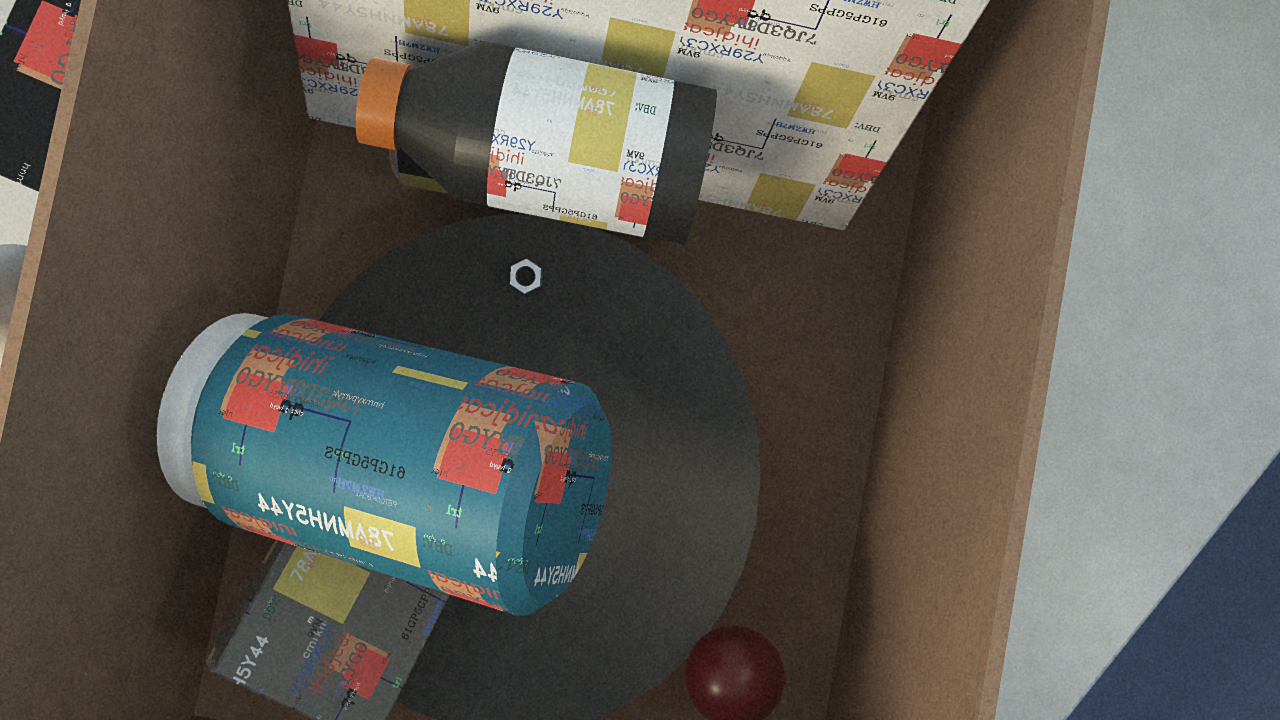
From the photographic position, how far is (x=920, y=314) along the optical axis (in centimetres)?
50.0

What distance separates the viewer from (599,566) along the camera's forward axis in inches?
19.58

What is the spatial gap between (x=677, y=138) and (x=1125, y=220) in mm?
285

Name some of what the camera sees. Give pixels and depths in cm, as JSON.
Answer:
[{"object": "jar", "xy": [390, 455], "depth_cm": 36.5}, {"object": "box", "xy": [326, 635], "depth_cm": 44.9}]

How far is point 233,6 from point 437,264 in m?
0.13

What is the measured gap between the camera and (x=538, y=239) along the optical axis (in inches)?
19.74

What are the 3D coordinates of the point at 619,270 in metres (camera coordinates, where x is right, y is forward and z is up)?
(-0.009, 0.493, 0.038)

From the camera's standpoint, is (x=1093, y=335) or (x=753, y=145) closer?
(x=753, y=145)

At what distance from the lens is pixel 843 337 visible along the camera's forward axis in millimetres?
556

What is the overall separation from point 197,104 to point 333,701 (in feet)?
0.75

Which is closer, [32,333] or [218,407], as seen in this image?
[32,333]

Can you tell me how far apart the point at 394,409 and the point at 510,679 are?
17.3cm

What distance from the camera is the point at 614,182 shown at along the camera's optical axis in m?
0.39

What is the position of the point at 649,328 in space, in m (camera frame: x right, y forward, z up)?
(0.004, 0.491, 0.013)

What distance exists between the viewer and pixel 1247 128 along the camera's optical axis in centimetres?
56.6

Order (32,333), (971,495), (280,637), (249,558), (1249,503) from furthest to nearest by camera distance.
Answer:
(1249,503) > (249,558) > (280,637) > (971,495) > (32,333)

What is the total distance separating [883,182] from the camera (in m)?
0.56

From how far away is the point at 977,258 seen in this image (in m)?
0.42
